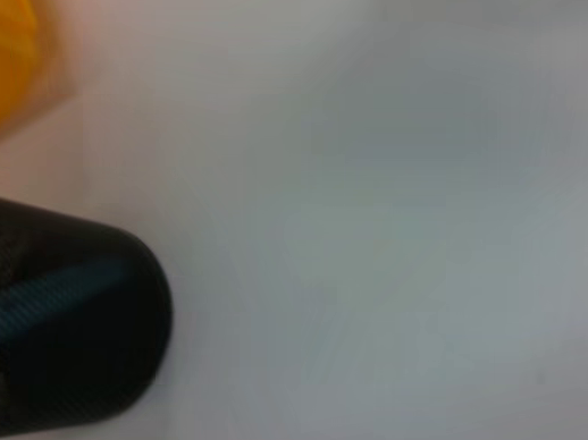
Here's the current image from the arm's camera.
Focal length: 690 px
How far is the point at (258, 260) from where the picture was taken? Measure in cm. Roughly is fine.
about 25 centimeters
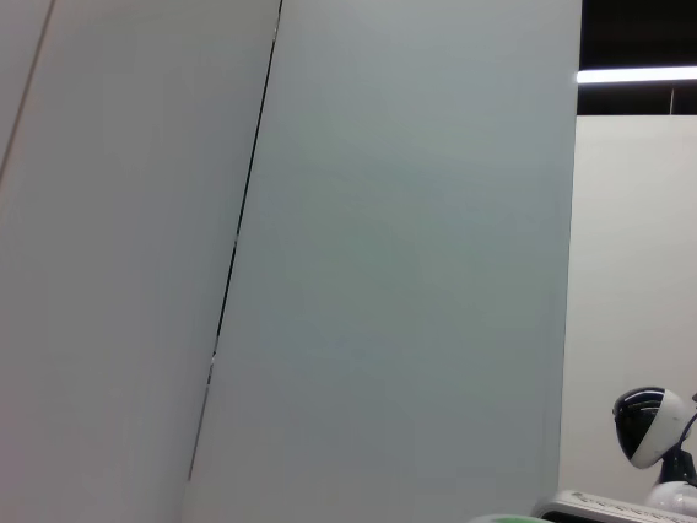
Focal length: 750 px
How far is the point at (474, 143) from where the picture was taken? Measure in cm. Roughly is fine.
about 87 centimeters
